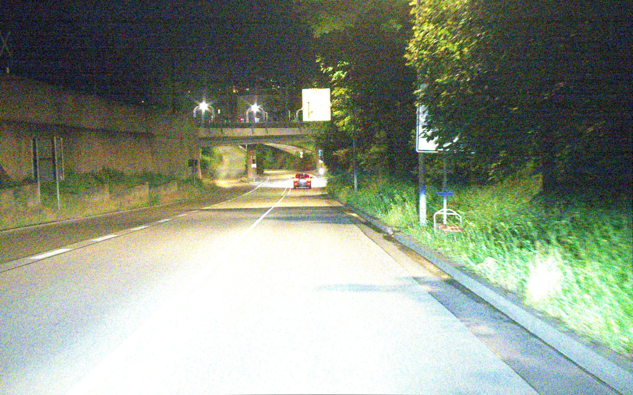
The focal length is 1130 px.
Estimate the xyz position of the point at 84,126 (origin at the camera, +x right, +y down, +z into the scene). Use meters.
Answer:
(-12.41, -3.62, 60.94)

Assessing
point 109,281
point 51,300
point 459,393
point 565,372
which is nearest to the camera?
point 459,393

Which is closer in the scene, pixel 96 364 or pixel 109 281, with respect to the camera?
pixel 96 364

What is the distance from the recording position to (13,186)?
37835mm

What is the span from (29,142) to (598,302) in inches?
1598

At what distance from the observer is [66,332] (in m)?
11.2

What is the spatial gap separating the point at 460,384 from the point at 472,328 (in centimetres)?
305

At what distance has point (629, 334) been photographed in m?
9.06

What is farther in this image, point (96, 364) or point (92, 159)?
point (92, 159)

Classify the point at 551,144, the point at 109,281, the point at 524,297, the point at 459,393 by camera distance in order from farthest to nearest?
the point at 551,144 → the point at 109,281 → the point at 524,297 → the point at 459,393

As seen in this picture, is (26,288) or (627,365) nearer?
(627,365)

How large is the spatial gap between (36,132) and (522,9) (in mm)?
36798

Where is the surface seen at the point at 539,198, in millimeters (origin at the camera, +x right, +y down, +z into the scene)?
(4595, 111, 23007)

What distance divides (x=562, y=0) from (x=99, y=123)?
49.6m

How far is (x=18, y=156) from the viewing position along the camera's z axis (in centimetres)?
4614

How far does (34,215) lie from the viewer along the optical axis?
3619cm

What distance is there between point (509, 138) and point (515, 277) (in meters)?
4.58

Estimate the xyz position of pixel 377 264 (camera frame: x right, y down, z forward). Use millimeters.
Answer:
(1120, 1244, 20017)

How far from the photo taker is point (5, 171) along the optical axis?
37.6 metres

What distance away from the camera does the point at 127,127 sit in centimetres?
7472

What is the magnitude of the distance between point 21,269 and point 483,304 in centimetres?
847

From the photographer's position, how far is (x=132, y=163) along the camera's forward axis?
75085 mm

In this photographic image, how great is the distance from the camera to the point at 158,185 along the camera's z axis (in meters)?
70.4
